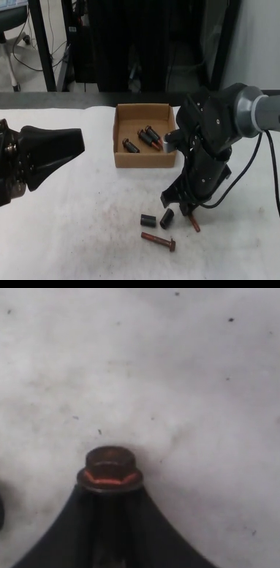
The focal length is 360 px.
<question>Could you tell me how far apart the rusty hex-head bolt located at (110, 469) and the point at (127, 410) really are? Report lengths in mm. Format: JSON</question>
<answer>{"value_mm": 19}</answer>
<question>Work out which of the point at (76, 547) and the point at (223, 347) is closer to the camera. Format: JSON</question>
<answer>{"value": "point at (76, 547)"}</answer>
<question>What distance separates the rusty hex-head bolt located at (110, 469) from the camera? Report lengths in mm. Format: JSON</question>
<answer>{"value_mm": 104}</answer>
<question>Is the point at (33, 390) nearer than 200 millimetres to the camera or not? Format: JSON</question>
<answer>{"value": true}</answer>
<question>How much distance separates the camera from the point at (137, 510)? Report lengths in mm. Format: JSON</question>
<answer>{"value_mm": 98}</answer>
<question>does the point at (127, 410) exceed 60 millimetres in distance from the camera
Format: JSON</question>
<answer>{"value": true}</answer>
<question>depth of the point at (68, 365)
Report lengths in mm. Format: JSON</question>
<answer>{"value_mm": 107}</answer>
